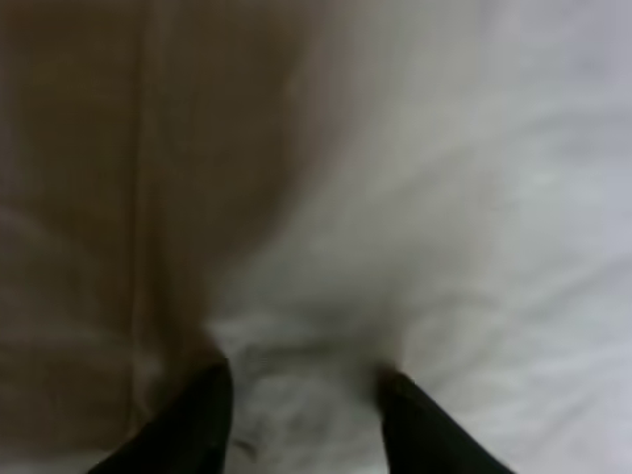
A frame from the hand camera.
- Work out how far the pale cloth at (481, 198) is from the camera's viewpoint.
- The depth is 10.1cm.
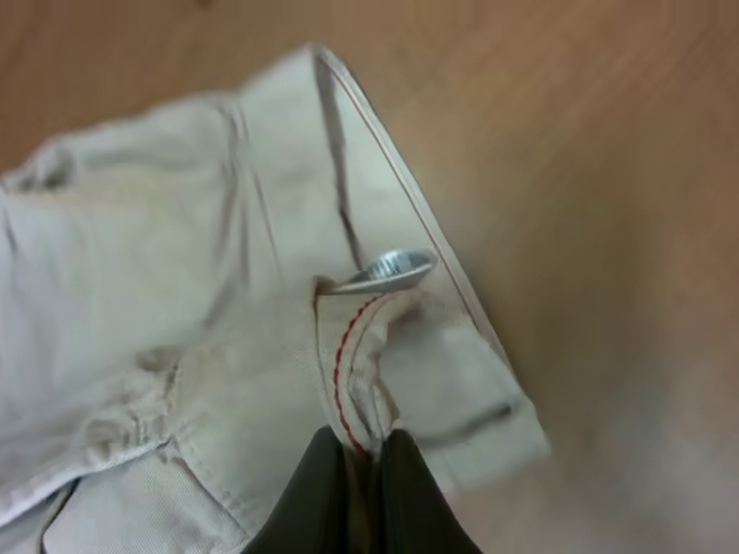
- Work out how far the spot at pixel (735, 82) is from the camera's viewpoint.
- The depth is 22.7cm.
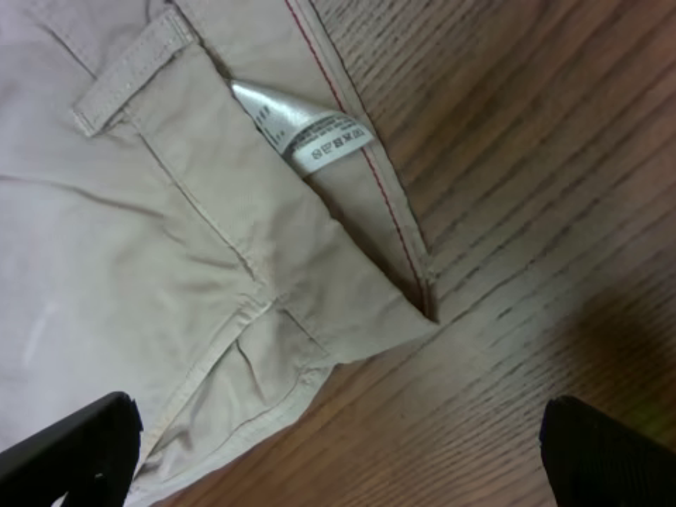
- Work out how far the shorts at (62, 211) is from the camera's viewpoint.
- The depth is 19.1cm.
